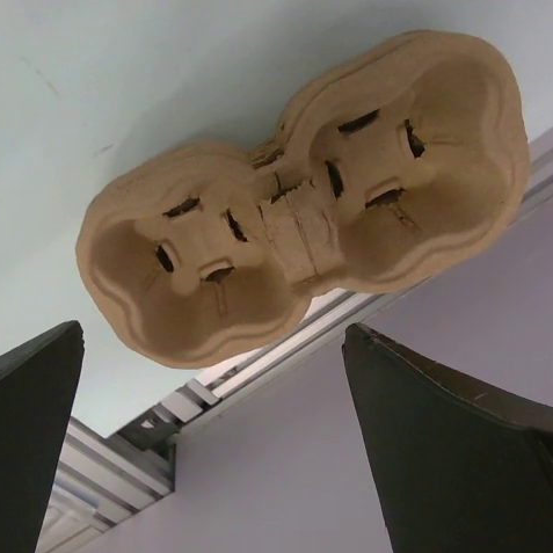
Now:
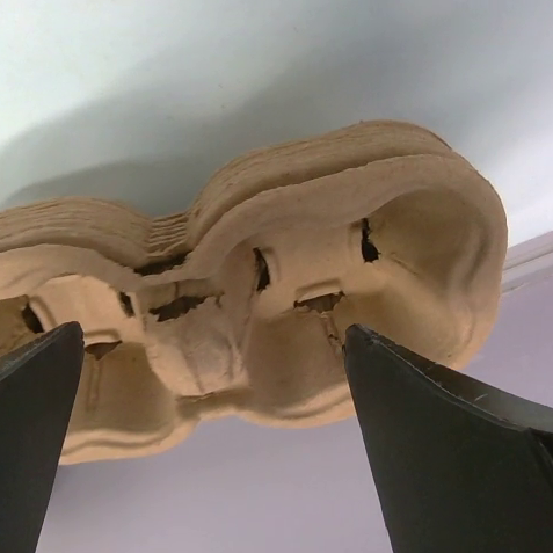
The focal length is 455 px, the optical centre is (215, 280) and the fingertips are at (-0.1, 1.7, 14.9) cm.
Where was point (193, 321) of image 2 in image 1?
[297, 196]
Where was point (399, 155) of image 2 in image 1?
[419, 37]
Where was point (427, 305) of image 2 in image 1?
[472, 168]
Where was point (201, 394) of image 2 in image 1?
[310, 274]
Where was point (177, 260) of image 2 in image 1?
[276, 158]
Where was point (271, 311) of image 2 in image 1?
[349, 214]
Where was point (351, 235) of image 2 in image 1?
[399, 135]
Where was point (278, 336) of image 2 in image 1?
[359, 231]
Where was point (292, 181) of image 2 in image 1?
[348, 74]
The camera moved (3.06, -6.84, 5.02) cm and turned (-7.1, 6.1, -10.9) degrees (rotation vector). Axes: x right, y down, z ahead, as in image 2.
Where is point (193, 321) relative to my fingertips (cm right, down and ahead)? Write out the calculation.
In image 1: (297, 196)
Lens distortion: small
Corrected for the turn = (297, 196) rotated by (7.1, -6.1, 10.9) degrees = (270, 151)
Disparity in y = 151 - 321 = -170 px
Pixels from centre = 151 - 280 = -129 px
Depth = (focal length · move down - pixels from centre · move ahead) / disparity = (455 · (-6.84) - (-129) · 5.02) / (-170) = (-3112.2 - (-647.58)) / (-170) = -2464.62 / (-170) = 14.5 cm
Right of the camera = (x - centre x) · depth / focal length = (193 - 215) · 14.5 / 455 = -0.7 cm
Down from the camera = (y - centre y) · depth / focal length = (321 - 280) · 14.5 / 455 = 1.3 cm
Offset = (right, down, depth) - fingertips = (-0.7, 1.3, 14.5) - (-0.1, 1.7, 14.9) = (-0.6, -0.4, -0.4) cm
Between the fingers? yes
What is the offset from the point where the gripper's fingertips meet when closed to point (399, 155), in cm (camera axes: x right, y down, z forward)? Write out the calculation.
In image 1: (419, 37)
Lens distortion: small
Corrected for the turn = (419, 37) rotated by (7.1, -6.1, 10.9) degrees = (423, 14)
Disparity in y = 14 - 155 = -141 px
Pixels from centre = 14 - 280 = -266 px
Depth = (focal length · move down - pixels from centre · move ahead) / disparity = (455 · (-6.84) - (-266) · 5.02) / (-141) = (-3112.2 - (-1335.32)) / (-141) = -1776.88 / (-141) = 12.6 cm
Right of the camera = (x - centre x) · depth / focal length = (399 - 215) · 12.6 / 455 = 5.1 cm
Down from the camera = (y - centre y) · depth / focal length = (155 - 280) · 12.6 / 455 = -3.5 cm
Offset = (right, down, depth) - fingertips = (5.1, -3.5, 12.6) - (-0.1, 1.7, 14.9) = (5.2, -5.2, -2.3) cm
Between the fingers? no
